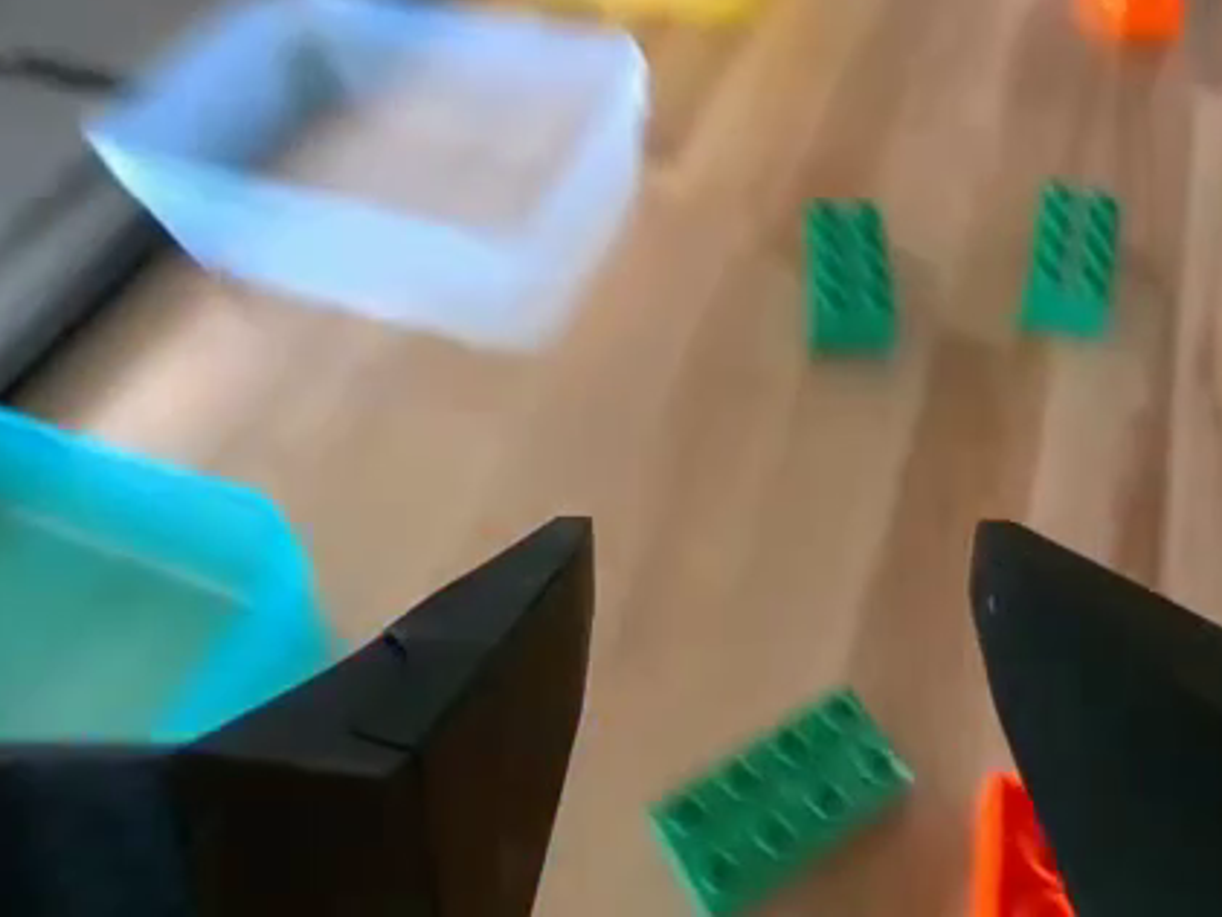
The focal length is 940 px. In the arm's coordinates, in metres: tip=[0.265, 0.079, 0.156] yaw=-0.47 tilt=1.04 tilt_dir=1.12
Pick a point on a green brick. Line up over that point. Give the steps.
Green brick: pixel (776, 805)
Where the gripper would land: (783, 882)
Gap right in the image ≈ -0.001 m
Gap up in the image ≈ 0.017 m
Image right, in the arm's axes = (cos(yaw), sin(yaw)) = (cos(-0.47), sin(-0.47)) = (0.892, -0.453)
Image up, in the arm's axes = (-sin(yaw), cos(yaw)) = (0.453, 0.892)
Move = gap right * image right + gap up * image up = -0.001 * (0.892, -0.453) + 0.017 * (0.453, 0.892) = (0.007, 0.016) m
Target = tip + move = (0.265, 0.079) + (0.007, 0.016) = (0.272, 0.095) m
Distance to move = sqrt(0.007^2 + 0.016^2) = 0.017 m
Lined up to begin with (within 0.02 m)? 0.017 < 0.02, so yes
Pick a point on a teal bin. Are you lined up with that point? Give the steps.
Teal bin: pixel (47, 593)
Where the gripper would land: (783, 882)
Gap right in the image ≈ -0.234 m
Gap up in the image ≈ 0.090 m
Image right, in the arm's axes = (cos(yaw), sin(yaw)) = (cos(-0.47), sin(-0.47)) = (0.892, -0.453)
Image up, in the arm's axes = (-sin(yaw), cos(yaw)) = (0.453, 0.892)
Move = gap right * image right + gap up * image up = -0.234 * (0.892, -0.453) + 0.090 * (0.453, 0.892) = (-0.168, 0.186) m
Target = tip + move = (0.265, 0.079) + (-0.168, 0.186) = (0.097, 0.265) m
Distance to move = sqrt((-0.168)^2 + 0.186^2) = 0.251 m
Lined up (within 0.02 m)? 0.251 >= 0.02, so no
